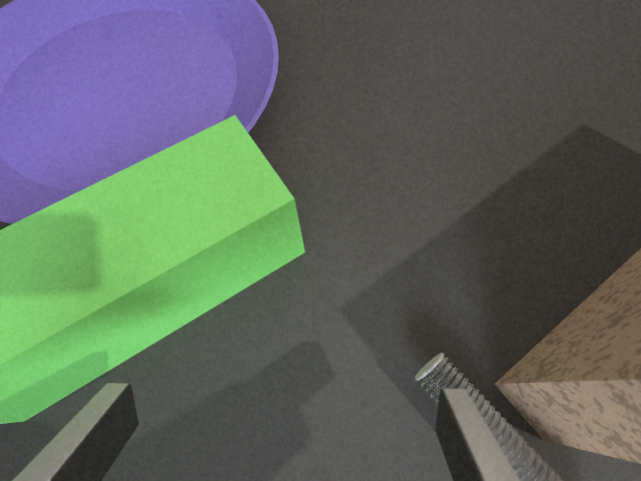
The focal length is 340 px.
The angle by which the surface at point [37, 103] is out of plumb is 90°.
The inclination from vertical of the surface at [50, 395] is 0°.
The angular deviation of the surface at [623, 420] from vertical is 0°.
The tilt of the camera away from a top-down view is 24°.
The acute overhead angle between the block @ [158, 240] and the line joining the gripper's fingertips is 34°.
